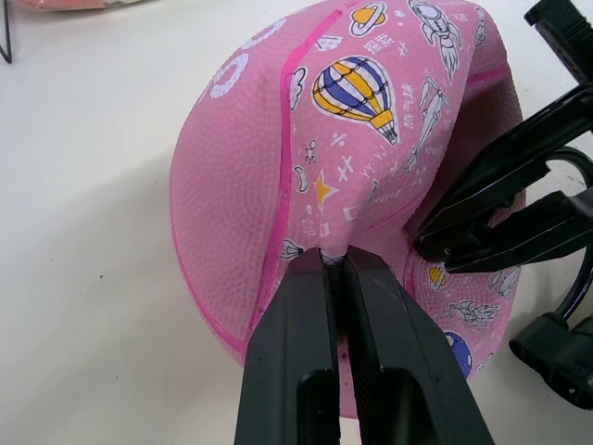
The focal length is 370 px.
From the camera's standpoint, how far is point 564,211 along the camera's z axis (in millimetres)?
124

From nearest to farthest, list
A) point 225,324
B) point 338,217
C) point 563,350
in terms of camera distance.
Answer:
point 338,217
point 225,324
point 563,350

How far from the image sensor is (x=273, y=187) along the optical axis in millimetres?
103

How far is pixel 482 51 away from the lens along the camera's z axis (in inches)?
5.05

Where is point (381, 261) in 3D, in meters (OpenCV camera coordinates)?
(0.019, 0.009, 0.083)

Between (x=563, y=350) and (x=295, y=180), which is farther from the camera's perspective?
(x=563, y=350)

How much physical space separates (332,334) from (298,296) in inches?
0.42

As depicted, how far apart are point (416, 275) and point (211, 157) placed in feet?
0.30

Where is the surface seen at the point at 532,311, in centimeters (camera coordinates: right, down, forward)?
(15.6, 6.0, 23.9)

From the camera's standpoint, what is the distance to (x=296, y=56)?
0.10 metres

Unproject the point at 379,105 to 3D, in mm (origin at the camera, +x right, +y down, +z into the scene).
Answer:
(21, -29, 90)

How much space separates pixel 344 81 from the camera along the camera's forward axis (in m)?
0.09

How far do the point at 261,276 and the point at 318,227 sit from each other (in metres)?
0.03

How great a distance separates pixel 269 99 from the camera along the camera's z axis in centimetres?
10.2

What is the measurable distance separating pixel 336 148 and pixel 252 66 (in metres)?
0.04

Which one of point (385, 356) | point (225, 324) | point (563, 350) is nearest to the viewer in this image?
point (385, 356)

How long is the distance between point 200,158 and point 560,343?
22.1 cm

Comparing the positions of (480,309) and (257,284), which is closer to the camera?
(257,284)

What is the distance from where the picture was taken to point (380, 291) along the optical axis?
7.3 cm

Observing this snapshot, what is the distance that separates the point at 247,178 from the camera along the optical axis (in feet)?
0.35

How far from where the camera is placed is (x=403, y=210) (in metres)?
0.12

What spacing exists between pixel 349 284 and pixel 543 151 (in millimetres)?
94
